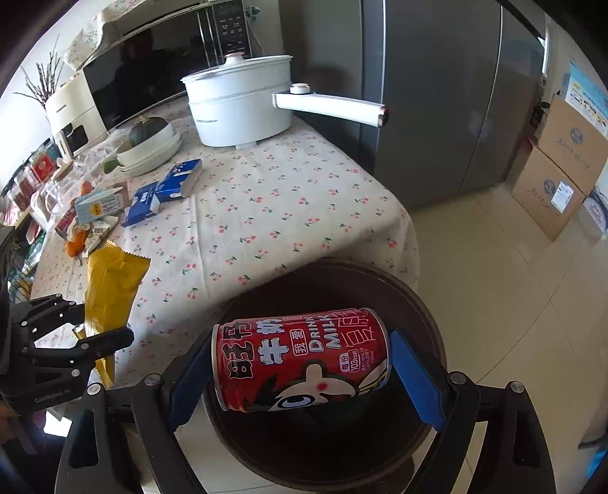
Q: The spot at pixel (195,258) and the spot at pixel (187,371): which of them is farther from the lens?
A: the spot at pixel (195,258)
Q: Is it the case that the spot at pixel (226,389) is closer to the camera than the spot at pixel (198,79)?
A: yes
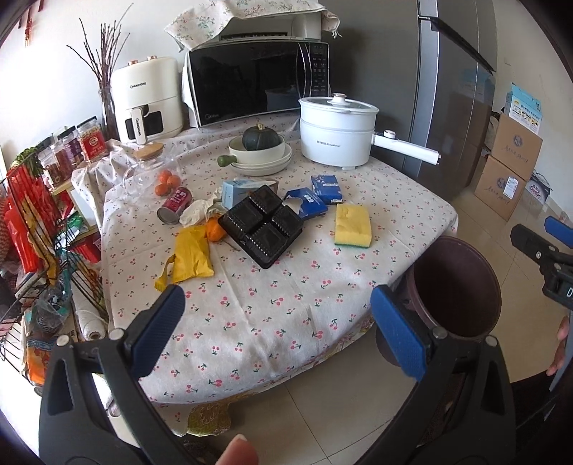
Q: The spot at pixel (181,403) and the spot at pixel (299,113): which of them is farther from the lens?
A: the spot at pixel (299,113)
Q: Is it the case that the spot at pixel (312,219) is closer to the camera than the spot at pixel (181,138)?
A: yes
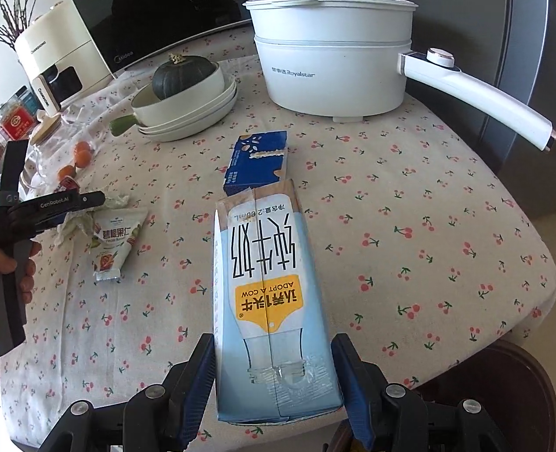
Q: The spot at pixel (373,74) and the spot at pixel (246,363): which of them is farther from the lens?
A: the spot at pixel (373,74)
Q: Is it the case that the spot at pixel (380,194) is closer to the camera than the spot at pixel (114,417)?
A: no
